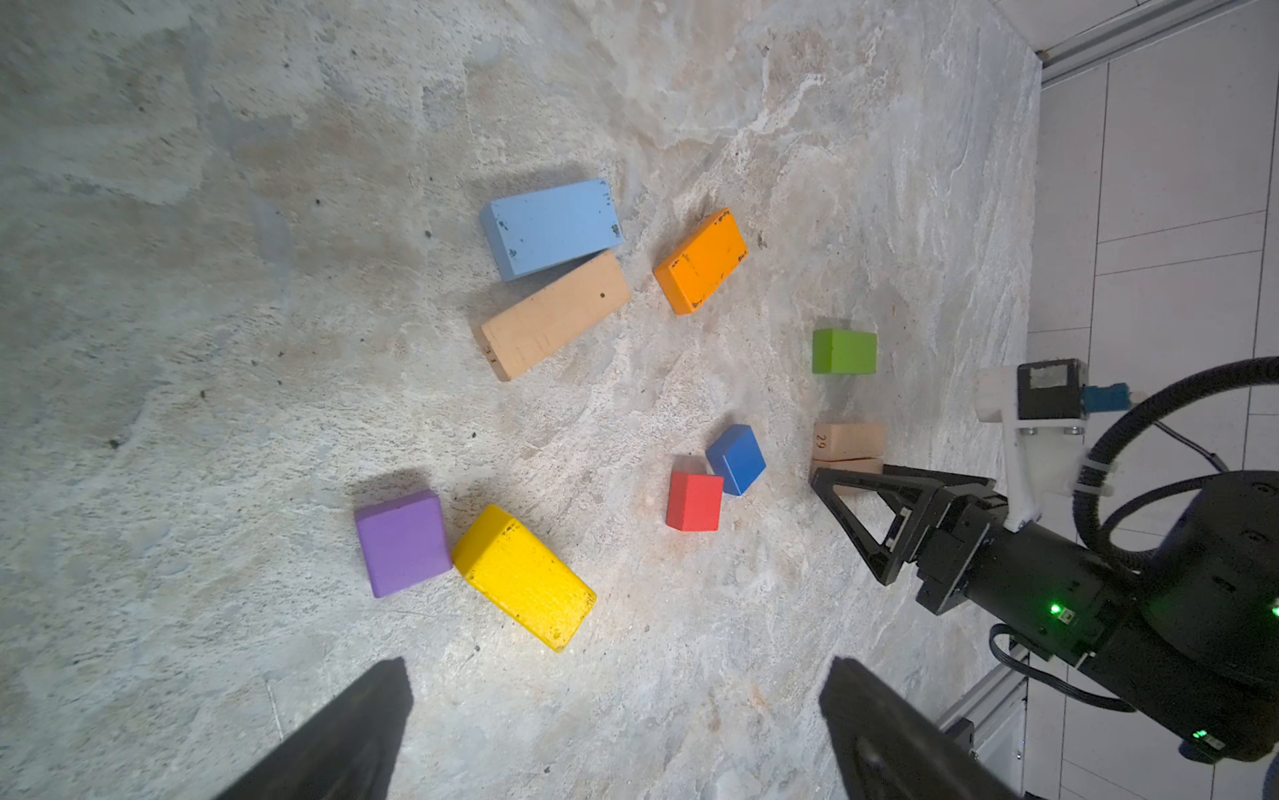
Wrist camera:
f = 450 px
Q: Is the claim 'the purple cube seen at (404, 542) is not on the right side of the photo' correct?
A: yes
Q: If you stood where the camera is, facing the same way, which way, right or left, would you turn your head to look straight at the purple cube seen at (404, 542)?
A: left
